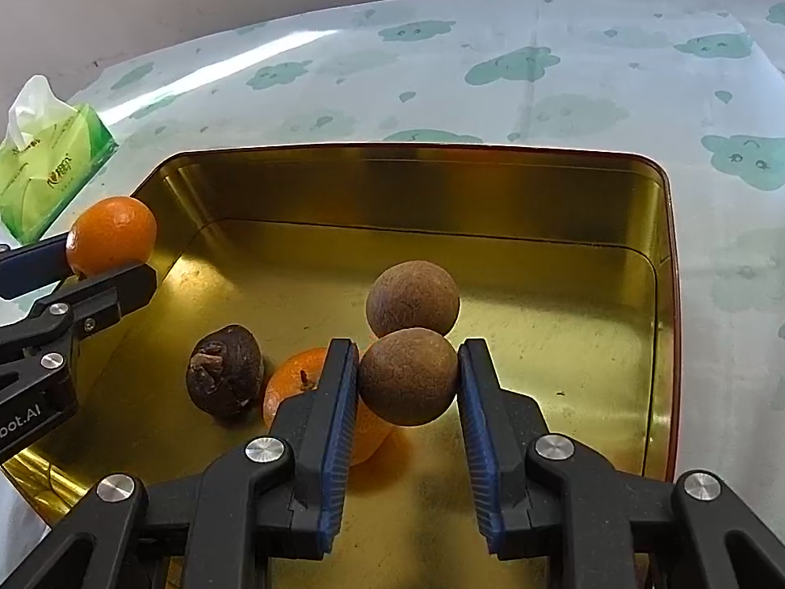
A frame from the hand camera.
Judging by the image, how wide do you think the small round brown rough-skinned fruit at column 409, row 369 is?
2.3 centimeters.
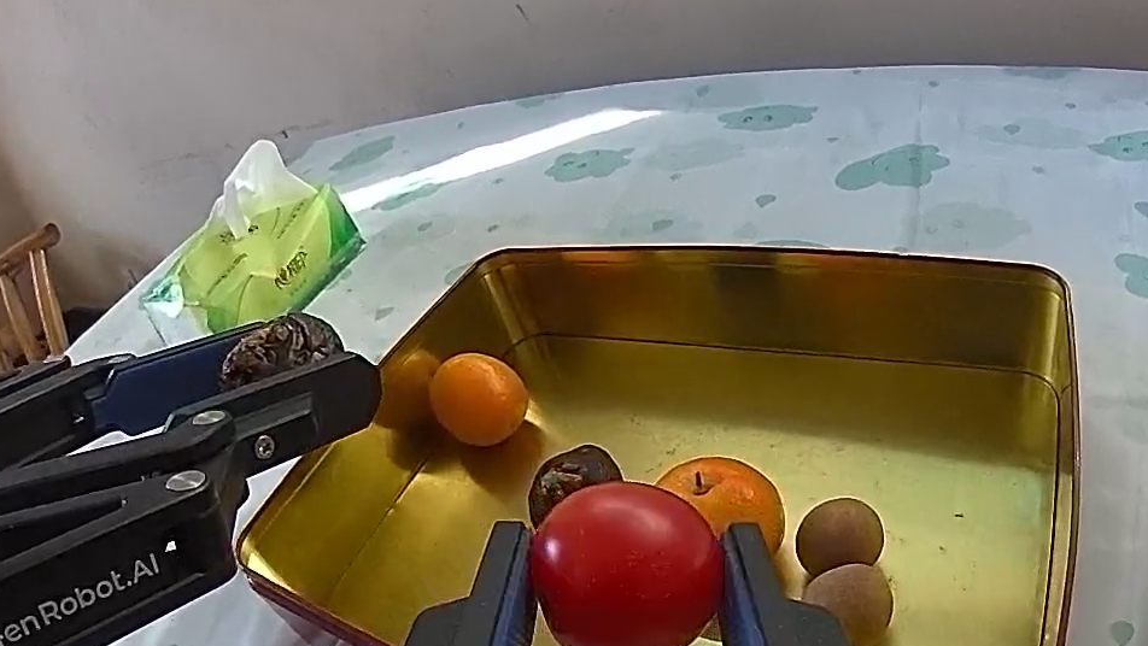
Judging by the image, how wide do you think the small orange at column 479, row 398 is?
3.9 centimeters.
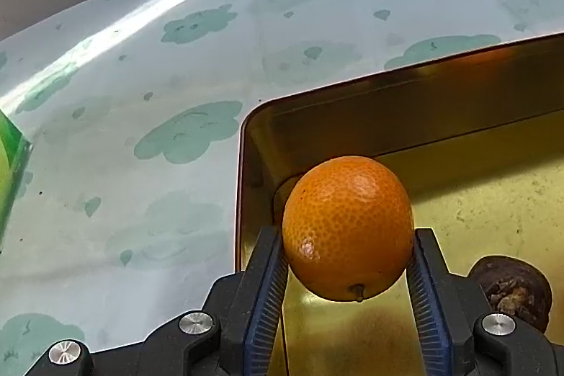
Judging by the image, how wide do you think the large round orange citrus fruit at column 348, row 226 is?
3.4 centimeters.
